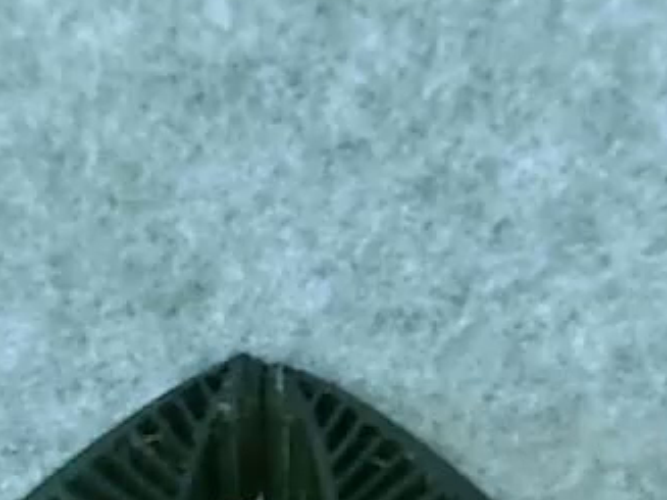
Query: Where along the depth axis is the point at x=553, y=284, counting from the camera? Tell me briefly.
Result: It's 0.11 metres away.
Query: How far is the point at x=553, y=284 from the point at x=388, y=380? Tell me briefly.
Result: Estimated: 0.02 metres.
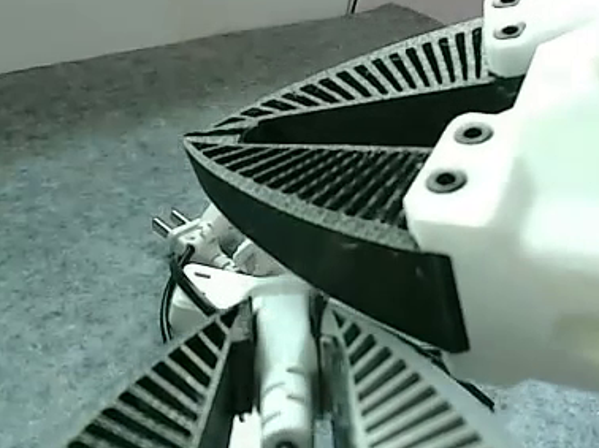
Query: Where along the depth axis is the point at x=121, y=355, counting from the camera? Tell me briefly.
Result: It's 0.32 metres away.
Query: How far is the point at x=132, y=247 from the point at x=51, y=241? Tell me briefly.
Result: Estimated: 0.04 metres.
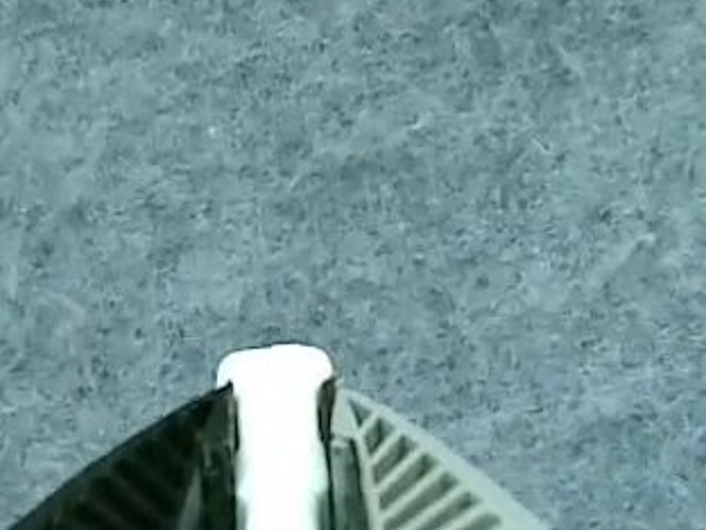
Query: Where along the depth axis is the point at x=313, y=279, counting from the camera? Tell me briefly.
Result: It's 0.19 metres away.
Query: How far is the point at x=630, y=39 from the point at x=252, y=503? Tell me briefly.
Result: Estimated: 0.12 metres.
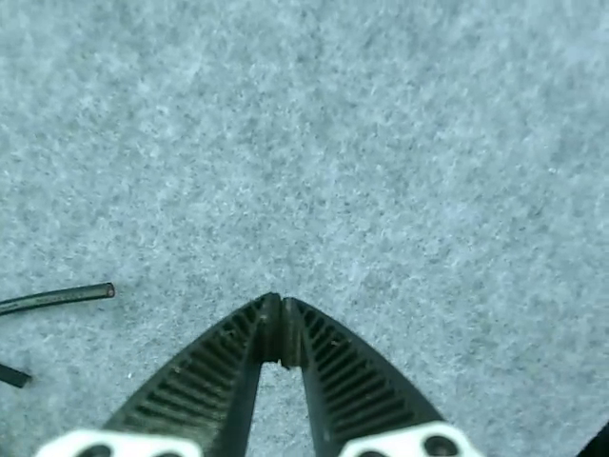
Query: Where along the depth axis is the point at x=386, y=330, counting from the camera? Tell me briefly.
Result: It's 0.16 metres away.
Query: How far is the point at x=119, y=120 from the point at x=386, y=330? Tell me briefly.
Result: Estimated: 0.12 metres.
